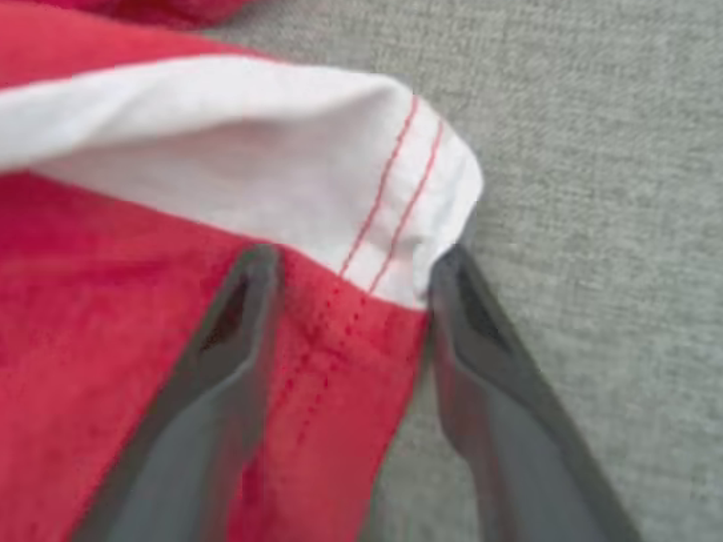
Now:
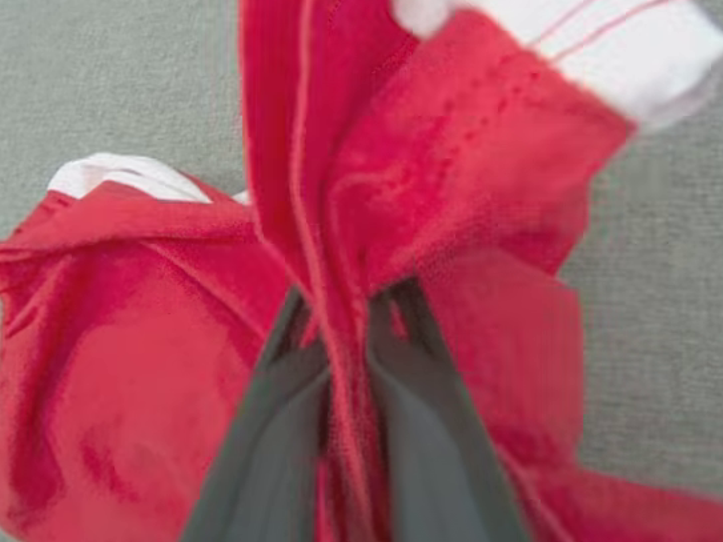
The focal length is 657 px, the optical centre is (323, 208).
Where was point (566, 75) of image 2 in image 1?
moved
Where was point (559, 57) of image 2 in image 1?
moved
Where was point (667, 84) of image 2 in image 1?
moved
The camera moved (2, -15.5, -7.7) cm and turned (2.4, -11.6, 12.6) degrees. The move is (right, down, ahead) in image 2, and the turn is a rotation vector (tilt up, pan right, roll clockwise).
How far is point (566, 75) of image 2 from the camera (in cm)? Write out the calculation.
Match in image 1: it moved, so can't triangulate
Estimated depth ≈ 7.3 cm
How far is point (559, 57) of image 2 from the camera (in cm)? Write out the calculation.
Match in image 1: it moved, so can't triangulate
Estimated depth ≈ 7.4 cm
